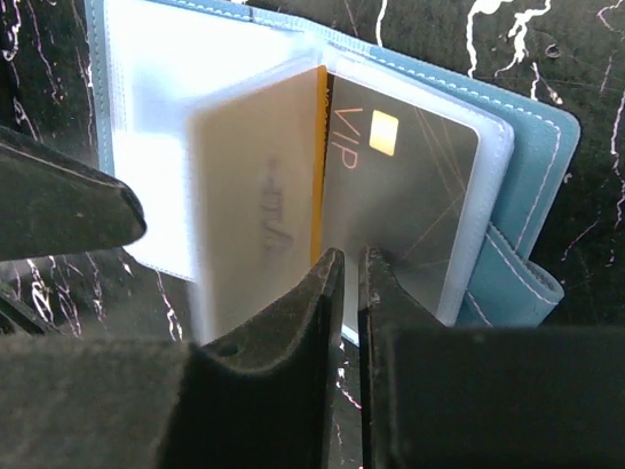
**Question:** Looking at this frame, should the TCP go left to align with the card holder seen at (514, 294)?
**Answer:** no

